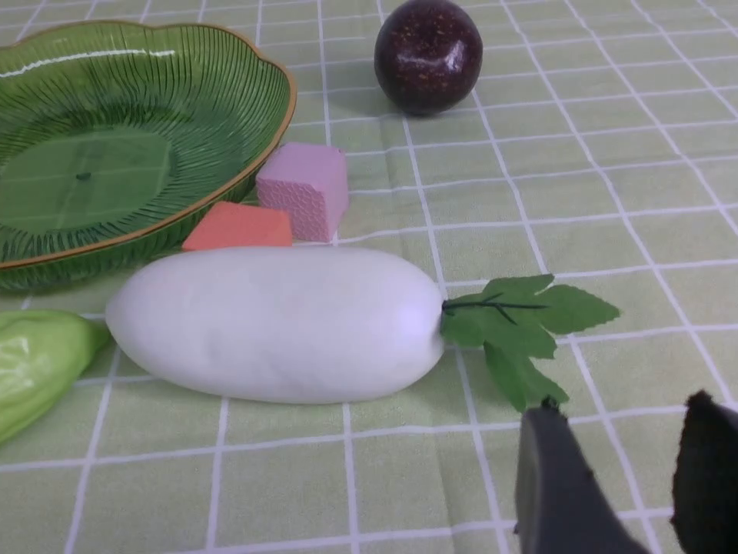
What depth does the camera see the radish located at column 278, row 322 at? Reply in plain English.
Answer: The distance from the camera to the radish located at column 278, row 322 is 10 inches.
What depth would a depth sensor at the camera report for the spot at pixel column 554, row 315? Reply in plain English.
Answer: The spot at pixel column 554, row 315 appears at a camera distance of 10 inches.
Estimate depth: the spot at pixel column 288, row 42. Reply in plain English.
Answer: The range from the camera to the spot at pixel column 288, row 42 is 20 inches.
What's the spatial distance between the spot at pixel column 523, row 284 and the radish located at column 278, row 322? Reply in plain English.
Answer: The 3D distance between the spot at pixel column 523, row 284 and the radish located at column 278, row 322 comes to 4 inches.
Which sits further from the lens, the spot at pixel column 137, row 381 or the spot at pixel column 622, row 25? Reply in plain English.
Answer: Of the pair the spot at pixel column 622, row 25 and the spot at pixel column 137, row 381, the one farther out is the spot at pixel column 622, row 25.
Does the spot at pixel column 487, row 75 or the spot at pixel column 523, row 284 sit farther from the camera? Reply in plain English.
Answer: Of the spot at pixel column 487, row 75 and the spot at pixel column 523, row 284, the more distant from the viewpoint is the spot at pixel column 487, row 75.
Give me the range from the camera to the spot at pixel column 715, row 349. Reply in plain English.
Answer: The photo places the spot at pixel column 715, row 349 at a depth of 11 inches.
